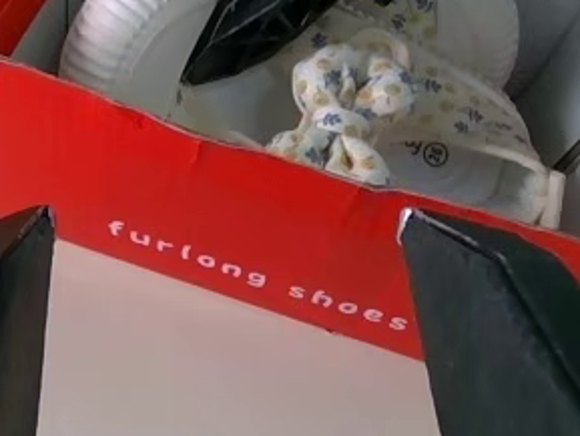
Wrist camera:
The spot at (x=514, y=298) — depth? Answer: About 7.7 cm
Could you work out the distance between the spot at (x=458, y=199) and the spot at (x=448, y=1)? Answer: About 7.1 cm
Farther one, the spot at (x=251, y=163) or the spot at (x=500, y=179)? Answer: The spot at (x=500, y=179)
Which is the more distant of the spot at (x=35, y=220) and the spot at (x=448, y=1)? Answer: The spot at (x=448, y=1)
How far is the spot at (x=500, y=179) to the spot at (x=35, y=220)? Answer: About 20.8 cm
